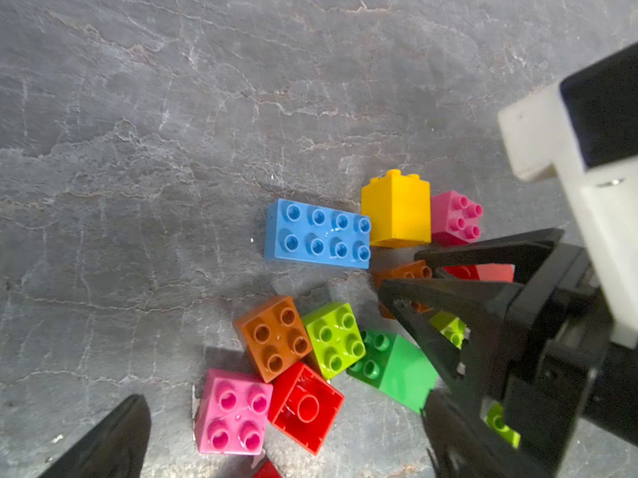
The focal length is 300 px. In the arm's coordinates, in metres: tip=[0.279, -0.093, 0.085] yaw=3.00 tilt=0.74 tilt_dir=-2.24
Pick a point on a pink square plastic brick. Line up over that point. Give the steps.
Pink square plastic brick: pixel (237, 396)
Where the gripper would land: (224, 359)
Offset right in the picture ≈ 0.002 m
Offset up in the picture ≈ -0.012 m
Picture right, in the arm's axes = (cos(yaw), sin(yaw)) = (cos(3.00), sin(3.00)) = (-0.990, 0.141)
Picture up, in the arm's axes = (-sin(yaw), cos(yaw)) = (-0.141, -0.990)
Move = offset right × picture right + offset up × picture up = 0.002 × (-0.990, 0.141) + (-0.012) × (-0.141, -0.990) = (0.000, 0.012) m
Target = tip + move = (0.279, -0.093) + (0.000, 0.012) = (0.279, -0.081) m
Length of the move = √(0.000² + 0.012²) = 0.012 m
Already lined up (within 0.02 m)? 0.012 < 0.02, so yes
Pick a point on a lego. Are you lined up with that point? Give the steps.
Lego: pixel (314, 234)
Where the gripper would land: (224, 359)
Offset right in the picture ≈ 0.045 m
Offset up in the picture ≈ 0.065 m
Picture right, in the arm's axes = (cos(yaw), sin(yaw)) = (cos(3.00), sin(3.00)) = (-0.990, 0.141)
Picture up, in the arm's axes = (-sin(yaw), cos(yaw)) = (-0.141, -0.990)
Move = offset right × picture right + offset up × picture up = 0.045 × (-0.990, 0.141) + 0.065 × (-0.141, -0.990) = (-0.054, -0.058) m
Target = tip + move = (0.279, -0.093) + (-0.054, -0.058) = (0.225, -0.151) m
Length of the move = √((-0.054)² + (-0.058)²) = 0.079 m
Lined up (within 0.02 m)? 0.079 ≥ 0.02, so no
